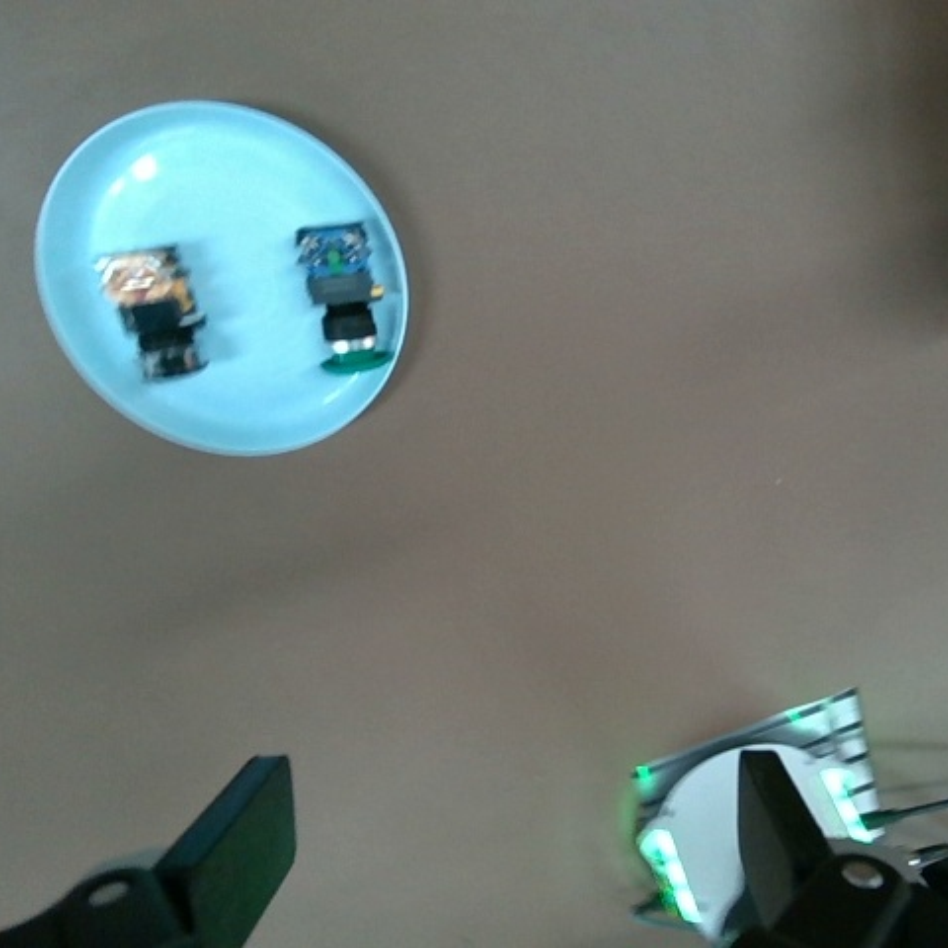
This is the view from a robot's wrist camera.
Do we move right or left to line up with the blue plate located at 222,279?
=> left
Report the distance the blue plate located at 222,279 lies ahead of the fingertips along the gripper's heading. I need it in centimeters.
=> 26.9 centimeters
